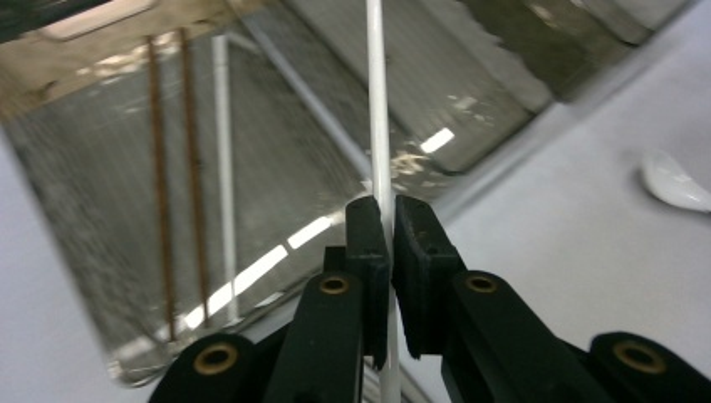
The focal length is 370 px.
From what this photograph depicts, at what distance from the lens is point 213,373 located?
5.3cm

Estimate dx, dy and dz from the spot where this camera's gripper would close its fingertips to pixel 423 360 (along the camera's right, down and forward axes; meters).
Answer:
(0.038, 0.103, 0.140)

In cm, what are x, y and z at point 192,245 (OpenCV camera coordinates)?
(-11.7, 3.1, 25.9)

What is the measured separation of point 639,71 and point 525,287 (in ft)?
0.86

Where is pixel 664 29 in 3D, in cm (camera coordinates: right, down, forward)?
(32.7, -18.3, 38.3)

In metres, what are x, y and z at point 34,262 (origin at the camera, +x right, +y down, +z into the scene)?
(-0.219, 0.041, 0.246)

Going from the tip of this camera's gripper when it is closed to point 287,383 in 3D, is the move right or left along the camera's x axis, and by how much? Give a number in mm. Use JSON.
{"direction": "left", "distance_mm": 19}

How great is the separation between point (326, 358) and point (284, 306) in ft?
0.69

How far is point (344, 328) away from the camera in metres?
0.06

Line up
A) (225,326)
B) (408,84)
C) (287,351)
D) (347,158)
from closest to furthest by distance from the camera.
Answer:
(287,351) < (225,326) < (347,158) < (408,84)

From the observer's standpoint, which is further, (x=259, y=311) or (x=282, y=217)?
(x=282, y=217)

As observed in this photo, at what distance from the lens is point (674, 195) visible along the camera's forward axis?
0.30m

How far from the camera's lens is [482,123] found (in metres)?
0.32

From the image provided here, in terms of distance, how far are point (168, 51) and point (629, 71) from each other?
1.432 feet

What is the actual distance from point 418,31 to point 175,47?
220mm

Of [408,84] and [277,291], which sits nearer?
[277,291]

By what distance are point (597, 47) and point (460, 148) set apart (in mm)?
129

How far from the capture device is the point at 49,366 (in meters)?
0.23

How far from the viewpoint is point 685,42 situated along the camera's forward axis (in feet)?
1.25

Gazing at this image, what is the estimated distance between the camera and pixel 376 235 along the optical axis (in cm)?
8.3

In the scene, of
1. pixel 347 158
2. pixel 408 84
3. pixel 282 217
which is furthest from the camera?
pixel 408 84

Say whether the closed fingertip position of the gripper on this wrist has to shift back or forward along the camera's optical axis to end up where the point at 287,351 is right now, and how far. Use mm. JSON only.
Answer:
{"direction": "back", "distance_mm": 60}

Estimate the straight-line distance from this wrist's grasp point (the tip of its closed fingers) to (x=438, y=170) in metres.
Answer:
0.20

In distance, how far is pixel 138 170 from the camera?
10.77 inches

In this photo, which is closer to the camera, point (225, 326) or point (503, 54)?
point (225, 326)

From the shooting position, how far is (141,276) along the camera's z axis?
24.8cm

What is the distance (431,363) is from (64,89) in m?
0.35
